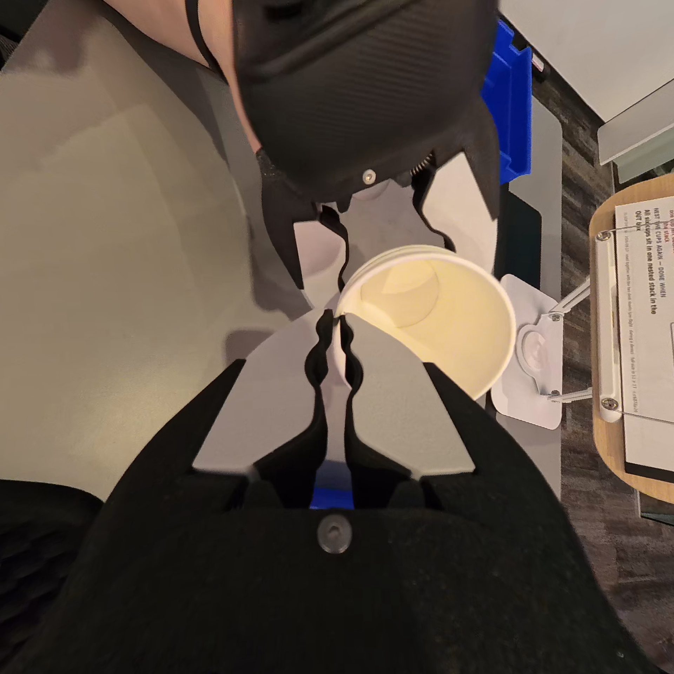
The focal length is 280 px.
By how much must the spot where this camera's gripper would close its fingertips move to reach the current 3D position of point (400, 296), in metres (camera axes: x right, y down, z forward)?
(0.040, -0.016, 0.034)

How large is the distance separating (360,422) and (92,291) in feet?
0.874

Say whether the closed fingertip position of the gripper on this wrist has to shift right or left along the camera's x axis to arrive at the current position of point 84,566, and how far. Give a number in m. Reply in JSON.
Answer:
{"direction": "left", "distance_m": 0.042}

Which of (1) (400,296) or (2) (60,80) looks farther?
(2) (60,80)

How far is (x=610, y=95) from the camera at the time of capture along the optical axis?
2.347 m

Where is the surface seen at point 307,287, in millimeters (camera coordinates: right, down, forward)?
(-18, -30, 169)

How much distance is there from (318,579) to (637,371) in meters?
0.380

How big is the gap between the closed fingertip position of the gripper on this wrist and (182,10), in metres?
0.225

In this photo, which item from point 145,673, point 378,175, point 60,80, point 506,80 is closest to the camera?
point 145,673

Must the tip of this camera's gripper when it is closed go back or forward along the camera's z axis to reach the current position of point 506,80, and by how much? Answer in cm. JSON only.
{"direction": "forward", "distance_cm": 27.3}

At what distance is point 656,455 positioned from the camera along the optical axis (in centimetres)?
25.5

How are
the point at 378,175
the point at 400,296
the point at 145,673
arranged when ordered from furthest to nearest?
the point at 400,296
the point at 378,175
the point at 145,673

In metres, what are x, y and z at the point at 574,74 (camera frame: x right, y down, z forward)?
(1.897, -2.096, 2.259)

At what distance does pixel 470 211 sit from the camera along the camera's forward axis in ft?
0.462

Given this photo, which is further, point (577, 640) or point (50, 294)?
point (50, 294)

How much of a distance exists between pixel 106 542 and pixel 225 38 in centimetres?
22.2

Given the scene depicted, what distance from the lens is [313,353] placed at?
0.098 meters

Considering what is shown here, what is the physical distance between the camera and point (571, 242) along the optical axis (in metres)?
2.052

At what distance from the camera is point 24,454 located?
20.1cm

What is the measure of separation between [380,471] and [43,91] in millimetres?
389

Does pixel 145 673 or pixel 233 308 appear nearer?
pixel 145 673

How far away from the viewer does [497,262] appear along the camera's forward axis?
45.9 cm

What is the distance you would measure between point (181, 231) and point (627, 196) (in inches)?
19.61

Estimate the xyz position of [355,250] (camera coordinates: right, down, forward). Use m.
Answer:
(0.022, -0.106, 0.346)

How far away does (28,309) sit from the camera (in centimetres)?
21.3

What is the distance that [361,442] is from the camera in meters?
0.068

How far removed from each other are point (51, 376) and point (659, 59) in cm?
382.5
